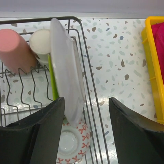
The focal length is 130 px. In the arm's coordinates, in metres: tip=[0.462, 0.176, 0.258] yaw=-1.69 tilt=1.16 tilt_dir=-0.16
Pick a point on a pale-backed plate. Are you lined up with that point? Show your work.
Pale-backed plate: at (66, 68)
Where the gripper would land, going straight down: (80, 109)
Offset right in the image ≈ -0.027 m
Offset up in the image ≈ 0.060 m
Image right, in the arm's axes = (cos(yaw), sin(yaw)) = (cos(-1.69), sin(-1.69)) = (-0.119, -0.993)
Image up, in the arm's axes = (-sin(yaw), cos(yaw)) = (0.993, -0.119)
Move = offset right · image right + offset up · image up = -0.027 · (-0.119, -0.993) + 0.060 · (0.993, -0.119) = (0.063, 0.020) m
New position = tip + move = (0.462, 0.176) + (0.063, 0.020) = (0.525, 0.196) m
Length of the move = √(0.063² + 0.020²) = 0.066 m
Lined up (within 0.02 m)? 0.066 ≥ 0.02, so no
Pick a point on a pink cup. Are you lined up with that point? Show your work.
Pink cup: at (13, 47)
Where the gripper would land, going straight down: (80, 109)
Offset right in the image ≈ -0.137 m
Offset up in the image ≈ 0.118 m
Image right, in the arm's axes = (cos(yaw), sin(yaw)) = (cos(-1.69), sin(-1.69)) = (-0.119, -0.993)
Image up, in the arm's axes = (-sin(yaw), cos(yaw)) = (0.993, -0.119)
Move = offset right · image right + offset up · image up = -0.137 · (-0.119, -0.993) + 0.118 · (0.993, -0.119) = (0.133, 0.122) m
New position = tip + move = (0.462, 0.176) + (0.133, 0.122) = (0.595, 0.298) m
Length of the move = √(0.133² + 0.122²) = 0.180 m
Lined up (within 0.02 m)? 0.180 ≥ 0.02, so no
